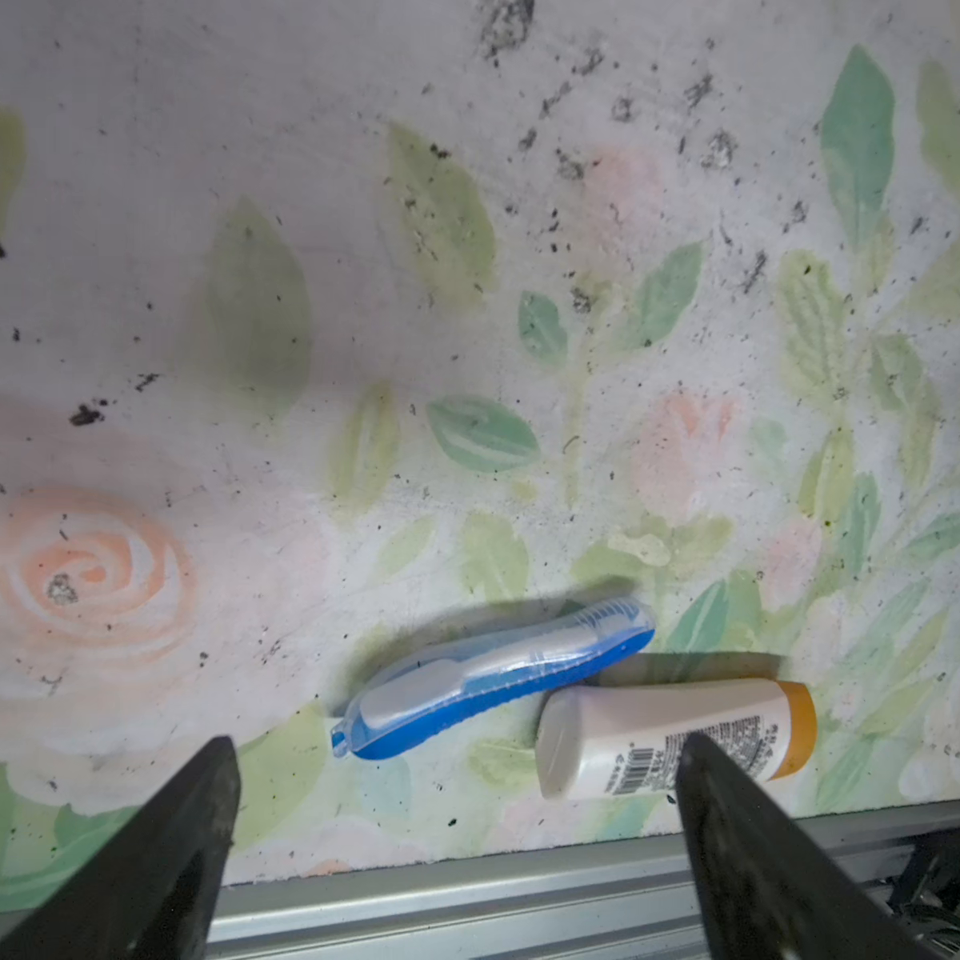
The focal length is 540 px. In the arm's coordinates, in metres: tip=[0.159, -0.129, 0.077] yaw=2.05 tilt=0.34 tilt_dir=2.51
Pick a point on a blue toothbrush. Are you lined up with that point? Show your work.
Blue toothbrush: pixel (495, 674)
Where the gripper would land: (393, 571)
Gap right in the picture ≈ 0.026 m
Gap up in the picture ≈ -0.029 m
Picture right, in the arm's axes = (cos(yaw), sin(yaw)) = (cos(2.05), sin(2.05)) = (-0.461, 0.887)
Picture up, in the arm's axes = (-sin(yaw), cos(yaw)) = (-0.887, -0.461)
Move = gap right · picture right + gap up · picture up = 0.026 · (-0.461, 0.887) + (-0.029) · (-0.887, -0.461) = (0.014, 0.036) m
Target = tip + move = (0.159, -0.129) + (0.014, 0.036) = (0.173, -0.093) m
Distance to move = √(0.014² + 0.036²) = 0.039 m
Lined up (within 0.02 m)? 0.039 ≥ 0.02, so no
